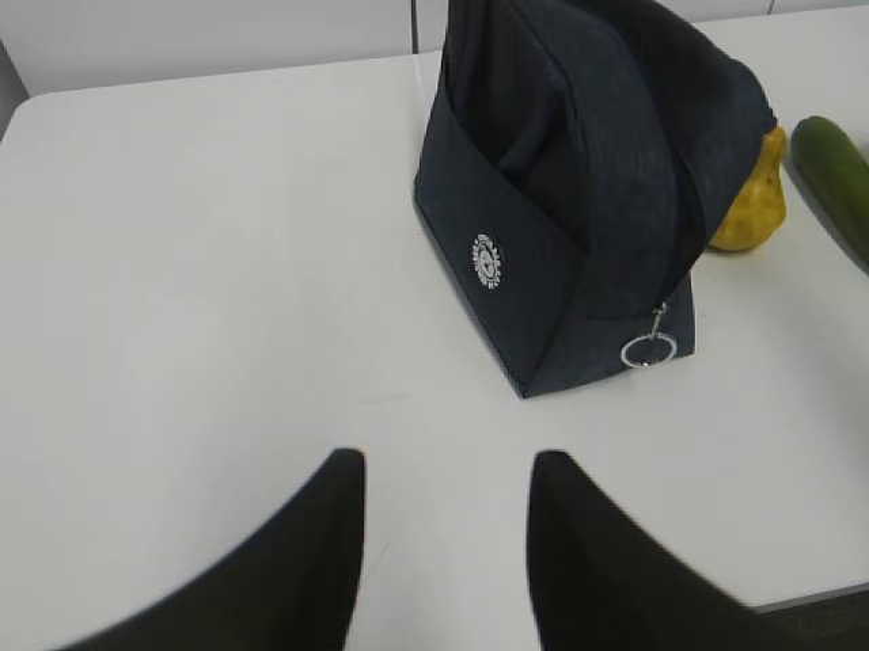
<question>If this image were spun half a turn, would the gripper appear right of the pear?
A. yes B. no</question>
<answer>A. yes</answer>
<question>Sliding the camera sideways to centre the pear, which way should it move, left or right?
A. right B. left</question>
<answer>A. right</answer>
